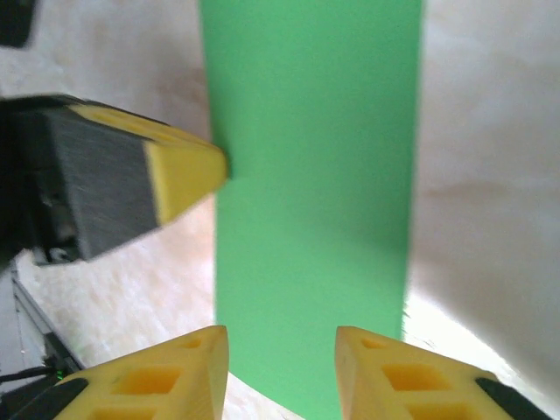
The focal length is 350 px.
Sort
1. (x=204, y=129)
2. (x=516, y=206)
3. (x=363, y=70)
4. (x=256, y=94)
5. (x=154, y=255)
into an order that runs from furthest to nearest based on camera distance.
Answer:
(x=154, y=255) > (x=204, y=129) > (x=256, y=94) > (x=363, y=70) > (x=516, y=206)

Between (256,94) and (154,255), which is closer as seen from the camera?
(256,94)

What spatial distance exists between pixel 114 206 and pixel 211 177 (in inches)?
1.61

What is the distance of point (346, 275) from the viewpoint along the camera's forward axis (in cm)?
12.6

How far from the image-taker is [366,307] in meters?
0.122

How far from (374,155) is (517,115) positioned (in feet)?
0.131

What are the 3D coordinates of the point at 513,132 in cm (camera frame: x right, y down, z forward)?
(5.9, -2.0, 8.6)

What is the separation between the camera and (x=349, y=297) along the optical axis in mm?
126

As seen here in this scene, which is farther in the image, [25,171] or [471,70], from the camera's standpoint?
[25,171]

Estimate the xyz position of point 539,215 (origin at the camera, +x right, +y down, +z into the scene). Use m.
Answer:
(0.064, 0.000, 0.085)

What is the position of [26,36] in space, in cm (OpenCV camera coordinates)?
(-9.8, -6.9, 13.2)

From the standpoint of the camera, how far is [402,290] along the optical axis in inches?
4.40

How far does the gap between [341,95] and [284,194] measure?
0.146 ft

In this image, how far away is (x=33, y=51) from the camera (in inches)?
13.30

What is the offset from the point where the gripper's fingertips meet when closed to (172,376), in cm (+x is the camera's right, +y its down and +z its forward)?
(-2.3, -0.2, -2.3)

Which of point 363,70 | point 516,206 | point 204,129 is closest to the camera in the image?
point 516,206

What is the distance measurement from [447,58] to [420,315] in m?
0.077

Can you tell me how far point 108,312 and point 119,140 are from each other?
0.225m

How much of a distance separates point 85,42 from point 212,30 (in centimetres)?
15.6

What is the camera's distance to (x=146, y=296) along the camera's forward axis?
24.1cm

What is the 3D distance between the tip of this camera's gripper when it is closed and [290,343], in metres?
0.061

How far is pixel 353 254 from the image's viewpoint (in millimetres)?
122

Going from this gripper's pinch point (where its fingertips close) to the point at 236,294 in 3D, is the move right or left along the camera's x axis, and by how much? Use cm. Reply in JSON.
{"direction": "left", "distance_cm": 2.2}

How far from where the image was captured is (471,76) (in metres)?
0.090

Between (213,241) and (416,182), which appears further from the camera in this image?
(213,241)

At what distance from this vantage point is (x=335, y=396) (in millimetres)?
137

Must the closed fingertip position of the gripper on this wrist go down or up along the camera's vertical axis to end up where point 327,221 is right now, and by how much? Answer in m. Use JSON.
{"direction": "up", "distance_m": 0.032}
